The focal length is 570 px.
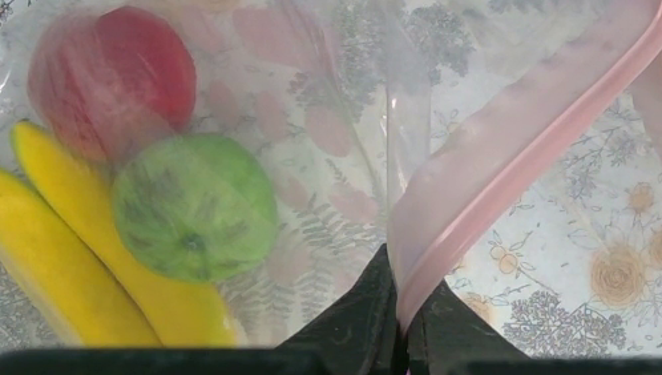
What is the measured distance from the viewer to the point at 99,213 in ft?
0.96

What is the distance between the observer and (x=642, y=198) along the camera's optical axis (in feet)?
1.18

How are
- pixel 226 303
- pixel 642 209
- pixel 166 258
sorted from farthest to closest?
pixel 642 209, pixel 226 303, pixel 166 258

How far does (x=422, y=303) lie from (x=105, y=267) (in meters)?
0.24

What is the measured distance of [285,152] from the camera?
12.77 inches

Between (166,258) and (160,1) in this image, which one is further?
(160,1)

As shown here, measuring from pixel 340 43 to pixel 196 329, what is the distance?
174 millimetres

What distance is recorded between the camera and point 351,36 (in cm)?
33.3

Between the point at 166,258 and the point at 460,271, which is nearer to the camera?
the point at 166,258

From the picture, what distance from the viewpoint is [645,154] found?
1.185 feet

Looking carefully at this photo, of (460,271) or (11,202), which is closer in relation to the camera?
(11,202)

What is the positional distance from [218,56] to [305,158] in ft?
0.24

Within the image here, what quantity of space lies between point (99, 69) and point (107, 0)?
0.07 meters

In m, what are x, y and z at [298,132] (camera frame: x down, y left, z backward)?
(-0.031, 0.017, -0.327)

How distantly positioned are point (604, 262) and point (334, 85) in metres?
0.21

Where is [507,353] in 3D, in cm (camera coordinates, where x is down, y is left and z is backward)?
(2.3, -2.5, -7.8)

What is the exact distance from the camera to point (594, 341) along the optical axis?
35.1 centimetres

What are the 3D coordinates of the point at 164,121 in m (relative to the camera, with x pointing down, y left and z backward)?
(-0.032, 0.080, -0.293)

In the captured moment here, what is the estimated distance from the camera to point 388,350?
0.08 m

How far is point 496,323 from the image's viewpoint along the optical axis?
34.8 cm

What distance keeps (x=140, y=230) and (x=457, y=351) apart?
0.23 m

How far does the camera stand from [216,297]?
0.995ft

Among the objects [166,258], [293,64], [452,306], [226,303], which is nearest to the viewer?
[452,306]
